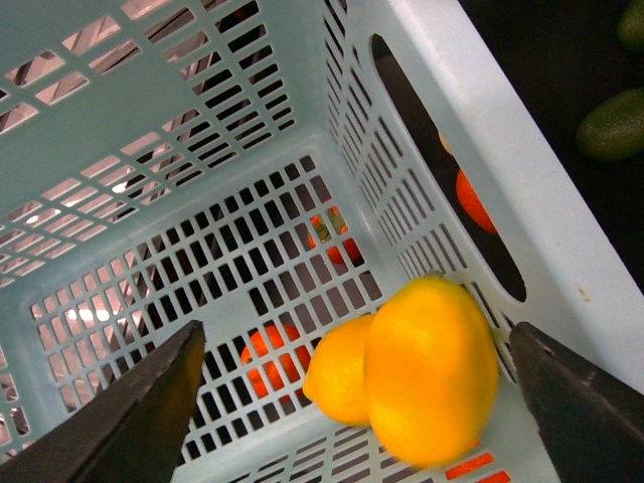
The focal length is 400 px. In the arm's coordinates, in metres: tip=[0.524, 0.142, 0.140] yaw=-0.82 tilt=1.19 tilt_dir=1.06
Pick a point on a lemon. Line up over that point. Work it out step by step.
Lemon: pixel (431, 366)
Where the gripper would land: (476, 401)
Error right in the picture ≈ -0.013 m
Error up in the picture ≈ 0.014 m
Picture right, in the arm's axes = (cos(yaw), sin(yaw)) = (cos(-0.82), sin(-0.82)) = (0.682, -0.731)
Picture up, in the arm's axes = (-sin(yaw), cos(yaw)) = (0.731, 0.682)
Move = error right × picture right + error up × picture up = -0.013 × (0.682, -0.731) + 0.014 × (0.731, 0.682) = (0.001, 0.019) m
Target = tip + move = (0.524, 0.142) + (0.001, 0.019) = (0.525, 0.161) m
Distance to move = √(0.001² + 0.019²) = 0.019 m
Lined up before moving (within 0.02 m)? 0.019 < 0.02, so yes
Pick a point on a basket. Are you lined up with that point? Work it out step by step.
Basket: pixel (483, 161)
Where the gripper would land: (476, 401)
Error right in the picture ≈ 0.038 m
Error up in the picture ≈ 0.047 m
Picture right, in the arm's axes = (cos(yaw), sin(yaw)) = (cos(-0.82), sin(-0.82)) = (0.682, -0.731)
Picture up, in the arm's axes = (-sin(yaw), cos(yaw)) = (0.731, 0.682)
Move = error right × picture right + error up × picture up = 0.038 × (0.682, -0.731) + 0.047 × (0.731, 0.682) = (0.060, 0.004) m
Target = tip + move = (0.524, 0.142) + (0.060, 0.004) = (0.584, 0.146) m
Distance to move = √(0.060² + 0.004²) = 0.060 m
Lined up (within 0.02 m)? 0.060 ≥ 0.02, so no
